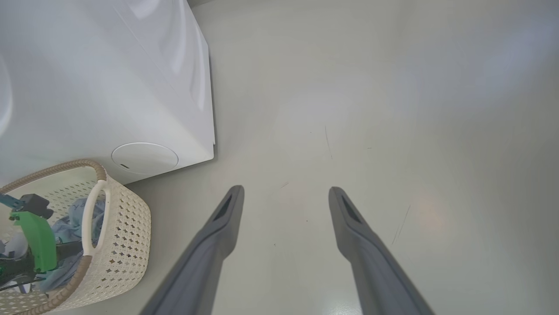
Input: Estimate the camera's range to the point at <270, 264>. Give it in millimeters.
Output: 334 millimeters
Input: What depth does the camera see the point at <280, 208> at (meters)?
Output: 0.38 meters
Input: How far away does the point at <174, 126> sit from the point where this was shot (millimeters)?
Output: 333 millimeters
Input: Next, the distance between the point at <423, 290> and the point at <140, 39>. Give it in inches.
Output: 20 inches
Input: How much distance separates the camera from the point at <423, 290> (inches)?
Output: 11 inches
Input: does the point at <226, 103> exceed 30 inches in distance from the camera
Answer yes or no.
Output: no
